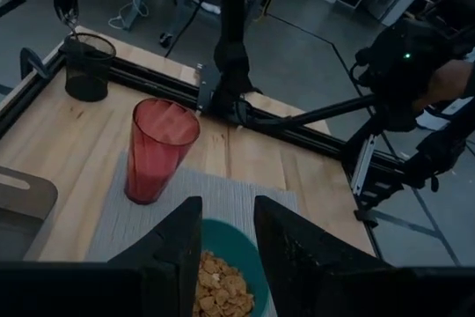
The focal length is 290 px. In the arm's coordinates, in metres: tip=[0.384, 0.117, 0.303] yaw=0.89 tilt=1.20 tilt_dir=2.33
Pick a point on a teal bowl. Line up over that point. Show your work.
Teal bowl: pixel (226, 241)
Where the gripper would land: below the picture
Gap right in the picture ≈ 0.104 m
Gap up in the picture ≈ 0.160 m
Picture right, in the arm's axes = (cos(yaw), sin(yaw)) = (cos(0.89), sin(0.89)) = (0.629, 0.777)
Picture up, in the arm's axes = (-sin(yaw), cos(yaw)) = (-0.777, 0.629)
Move = gap right * picture right + gap up * picture up = 0.104 * (0.629, 0.777) + 0.160 * (-0.777, 0.629) = (-0.059, 0.181) m
Goal = tip + move = (0.384, 0.117) + (-0.059, 0.181) = (0.325, 0.298) m
Distance to move = sqrt((-0.059)^2 + 0.181^2) = 0.190 m
Already lined up (within 0.02 m)? 0.190 >= 0.02, so no
